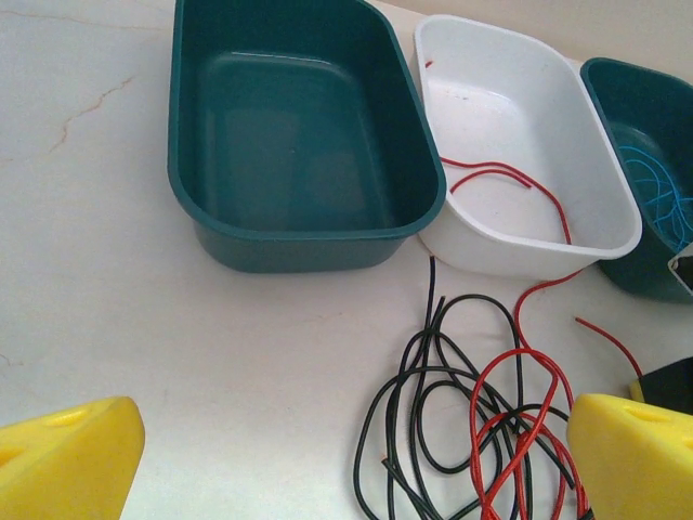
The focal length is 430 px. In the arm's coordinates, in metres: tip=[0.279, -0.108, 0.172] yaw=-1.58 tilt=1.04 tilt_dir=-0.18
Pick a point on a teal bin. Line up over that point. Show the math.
Teal bin: pixel (304, 165)
Spot straight below the gripper: (269, 482)
Offset right in the picture ≈ 0.005 m
Offset up in the picture ≈ 0.219 m
Picture right, in the arm's axes = (cos(yaw), sin(yaw)) = (cos(-1.58), sin(-1.58)) = (-0.009, -1.000)
Picture up, in the arm's axes = (-sin(yaw), cos(yaw)) = (1.000, -0.009)
Move = offset right × picture right + offset up × picture up = 0.005 × (-0.009, -1.000) + 0.219 × (1.000, -0.009) = (0.219, -0.007) m
New position = tip + move = (0.279, -0.108) + (0.219, -0.007) = (0.498, -0.115) m
Distance to move = √(0.219² + (-0.007)²) = 0.219 m
Lined up before moving (within 0.02 m)? 0.219 ≥ 0.02, so no
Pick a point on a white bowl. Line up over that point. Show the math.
White bowl: pixel (506, 100)
Spot straight below the gripper: (269, 482)
Offset right in the picture ≈ 0.207 m
Offset up in the picture ≈ 0.354 m
Picture right, in the arm's axes = (cos(yaw), sin(yaw)) = (cos(-1.58), sin(-1.58)) = (-0.009, -1.000)
Picture up, in the arm's axes = (-sin(yaw), cos(yaw)) = (1.000, -0.009)
Move = offset right × picture right + offset up × picture up = 0.207 × (-0.009, -1.000) + 0.354 × (1.000, -0.009) = (0.352, -0.210) m
New position = tip + move = (0.279, -0.108) + (0.352, -0.210) = (0.631, -0.318) m
Distance to move = √(0.352² + (-0.210)²) = 0.410 m
Lined up before moving (within 0.02 m)? 0.410 ≥ 0.02, so no
